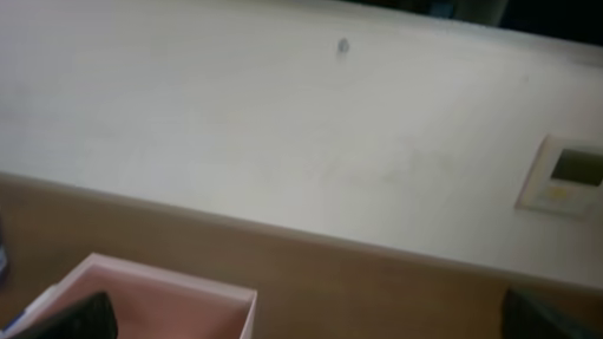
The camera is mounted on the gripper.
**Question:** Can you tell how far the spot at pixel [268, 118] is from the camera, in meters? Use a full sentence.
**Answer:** In this image, the depth of the spot at pixel [268, 118] is roughly 0.635 m.

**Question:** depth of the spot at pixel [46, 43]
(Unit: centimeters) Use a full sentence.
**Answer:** The camera sees the spot at pixel [46, 43] at a depth of 62.2 cm.

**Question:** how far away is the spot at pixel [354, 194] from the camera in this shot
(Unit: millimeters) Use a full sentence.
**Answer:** Seen from the camera, the spot at pixel [354, 194] lies at a depth of 672 mm.

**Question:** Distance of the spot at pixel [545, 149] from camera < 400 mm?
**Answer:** no

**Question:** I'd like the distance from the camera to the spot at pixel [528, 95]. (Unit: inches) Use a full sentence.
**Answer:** In this image, the depth of the spot at pixel [528, 95] is roughly 22.8 in.

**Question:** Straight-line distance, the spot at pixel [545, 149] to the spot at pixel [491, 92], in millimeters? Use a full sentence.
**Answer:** The estimated distance from the spot at pixel [491, 92] to the spot at pixel [545, 149] is 128 mm.

